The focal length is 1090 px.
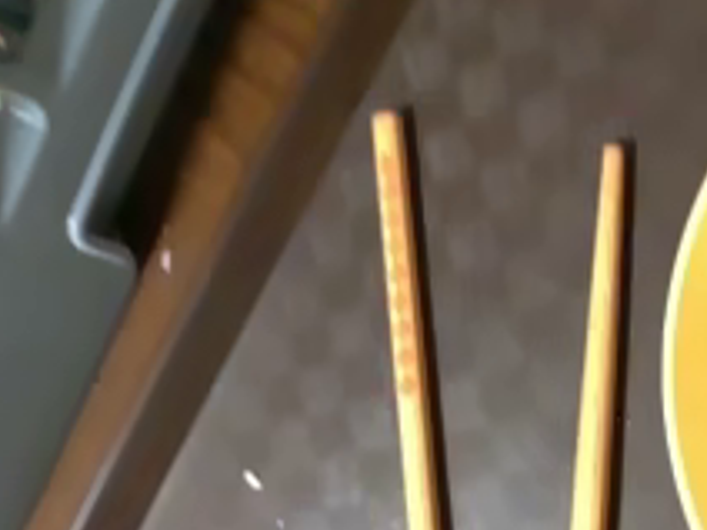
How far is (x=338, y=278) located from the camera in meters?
0.29

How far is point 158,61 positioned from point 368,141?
6.2 cm

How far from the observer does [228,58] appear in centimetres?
31.8

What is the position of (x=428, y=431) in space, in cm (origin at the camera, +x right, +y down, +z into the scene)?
(1.8, 4.1, 27.3)

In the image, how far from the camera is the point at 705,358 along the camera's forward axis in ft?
0.77

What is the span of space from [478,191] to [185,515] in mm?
124

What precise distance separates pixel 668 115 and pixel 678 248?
0.03 m

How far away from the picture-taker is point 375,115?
292 mm

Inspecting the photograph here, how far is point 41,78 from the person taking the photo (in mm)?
267

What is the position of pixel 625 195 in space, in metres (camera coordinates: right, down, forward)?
(0.060, -0.016, 0.258)

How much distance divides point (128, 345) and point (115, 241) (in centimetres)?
3.3

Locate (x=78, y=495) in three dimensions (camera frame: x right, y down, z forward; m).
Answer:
(-0.087, 0.072, 0.330)

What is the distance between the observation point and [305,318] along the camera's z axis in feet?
0.97

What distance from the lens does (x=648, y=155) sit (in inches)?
10.15

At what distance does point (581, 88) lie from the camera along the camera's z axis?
267 mm

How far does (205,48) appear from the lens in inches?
12.71

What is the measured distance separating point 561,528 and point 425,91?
0.373ft
